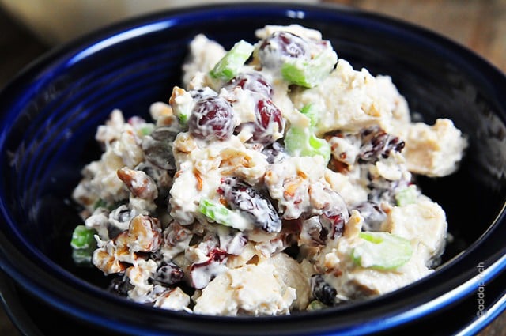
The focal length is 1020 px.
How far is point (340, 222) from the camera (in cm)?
31.7
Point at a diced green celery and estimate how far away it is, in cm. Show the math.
Pixel: (381, 251)
Edges: (352, 251), (412, 251)
Size in the image = 412 − 352 = 60 px
Real size ≈ 1.8 cm
Depth = focal length × real size ÷ size in the image = 1020 × 1.8 ÷ 60 = 30.6 cm
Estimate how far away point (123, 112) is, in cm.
40.7
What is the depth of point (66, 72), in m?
0.39
